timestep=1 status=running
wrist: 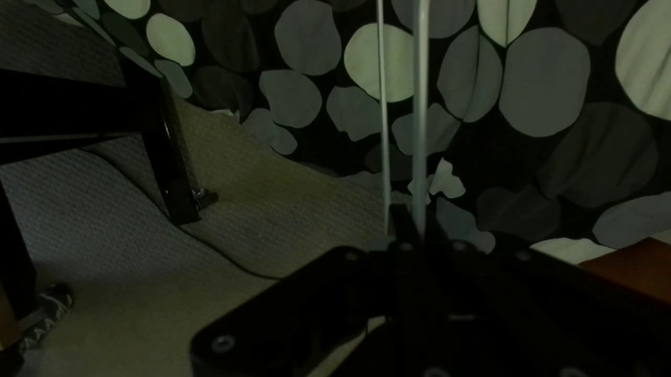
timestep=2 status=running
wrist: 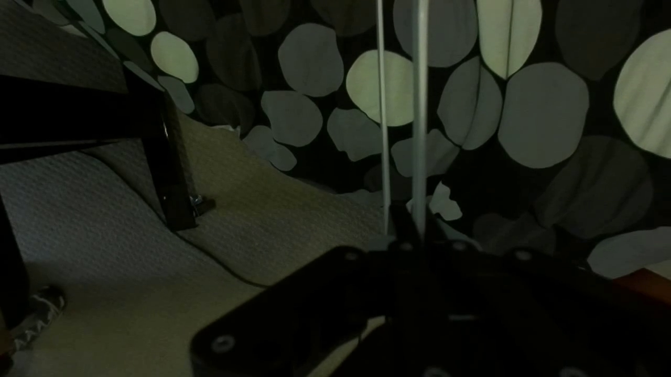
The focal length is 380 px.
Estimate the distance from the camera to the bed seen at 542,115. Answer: 0.361 m from the camera.
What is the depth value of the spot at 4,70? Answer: 1.092 m.
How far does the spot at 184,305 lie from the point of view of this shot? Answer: It's 1.246 m away.
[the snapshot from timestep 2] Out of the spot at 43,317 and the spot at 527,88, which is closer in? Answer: I'd say the spot at 527,88.
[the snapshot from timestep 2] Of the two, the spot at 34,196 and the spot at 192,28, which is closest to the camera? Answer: Going with the spot at 192,28.
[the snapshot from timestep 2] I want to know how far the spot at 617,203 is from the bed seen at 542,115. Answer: ~0.120 m
